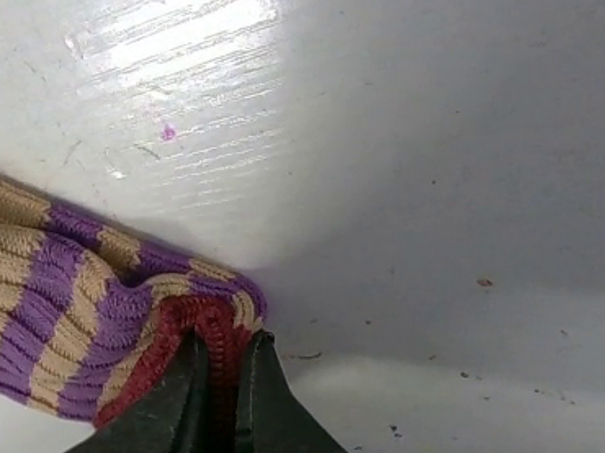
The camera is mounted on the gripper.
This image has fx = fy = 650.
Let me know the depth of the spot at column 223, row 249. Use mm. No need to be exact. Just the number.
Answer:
136
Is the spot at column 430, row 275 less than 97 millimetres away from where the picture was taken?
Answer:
No.
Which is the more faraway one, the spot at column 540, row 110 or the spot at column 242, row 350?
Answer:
spot at column 242, row 350
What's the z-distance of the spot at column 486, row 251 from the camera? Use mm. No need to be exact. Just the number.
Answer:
123
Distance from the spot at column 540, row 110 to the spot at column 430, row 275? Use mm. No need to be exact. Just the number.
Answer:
41
